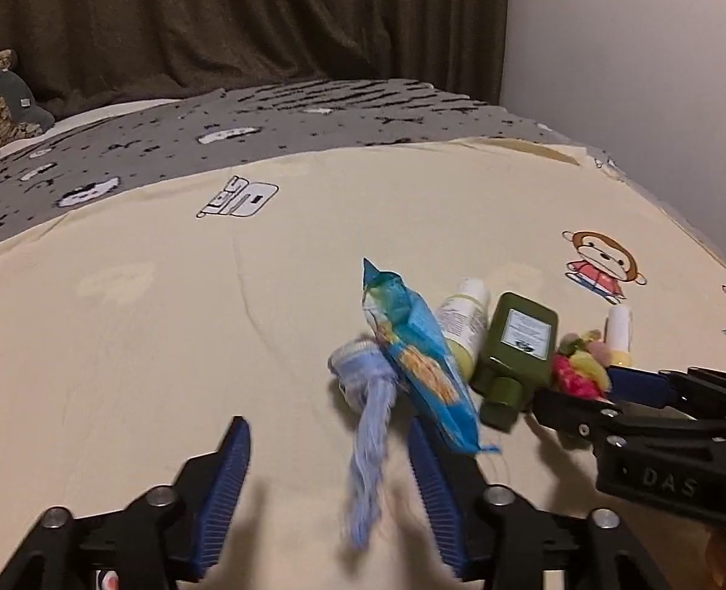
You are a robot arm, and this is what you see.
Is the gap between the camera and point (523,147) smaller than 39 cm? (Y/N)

N

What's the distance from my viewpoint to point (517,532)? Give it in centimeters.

6.0 cm

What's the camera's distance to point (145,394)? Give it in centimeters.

17.0 cm

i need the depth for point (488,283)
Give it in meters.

0.259 m

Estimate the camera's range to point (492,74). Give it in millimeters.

1466 mm

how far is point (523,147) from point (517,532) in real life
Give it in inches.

22.5 in

